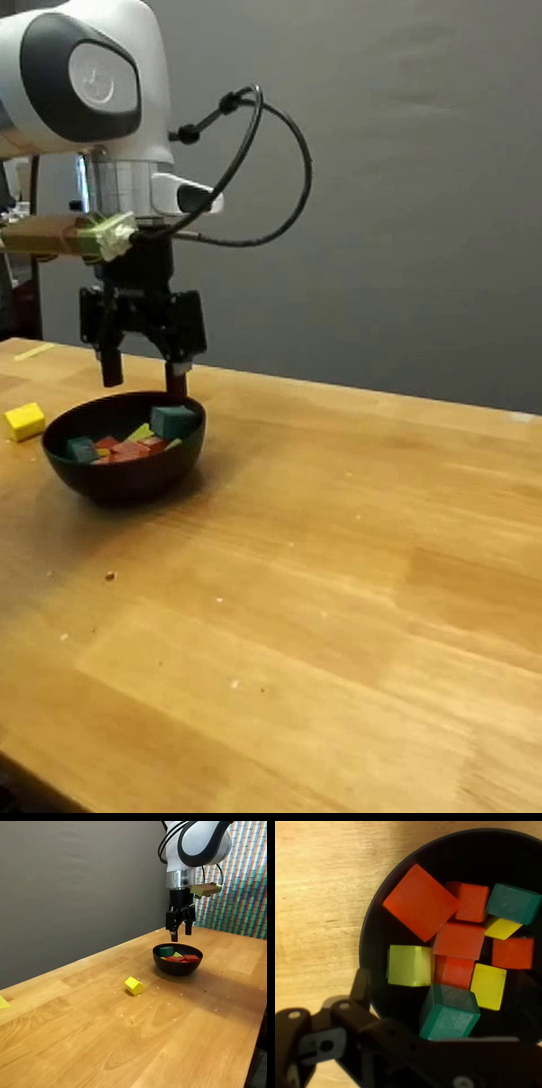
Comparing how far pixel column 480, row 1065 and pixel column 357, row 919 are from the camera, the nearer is pixel column 480, row 1065.
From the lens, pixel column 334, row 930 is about 26 cm away.
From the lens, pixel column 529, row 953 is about 23 cm away.
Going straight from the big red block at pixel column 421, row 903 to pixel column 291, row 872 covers 13 cm.
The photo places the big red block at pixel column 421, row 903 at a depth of 21 cm.
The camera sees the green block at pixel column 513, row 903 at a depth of 21 cm.
